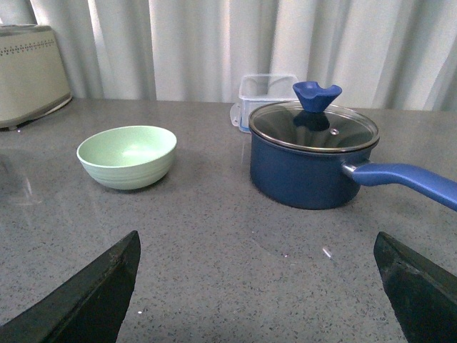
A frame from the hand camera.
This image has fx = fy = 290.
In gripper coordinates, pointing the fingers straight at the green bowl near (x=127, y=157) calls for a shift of 17.2 cm left and 13.4 cm down.
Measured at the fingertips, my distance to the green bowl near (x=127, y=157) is 39.7 cm.
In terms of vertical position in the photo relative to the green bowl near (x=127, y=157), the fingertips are further down.
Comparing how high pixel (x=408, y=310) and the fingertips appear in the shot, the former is lower.
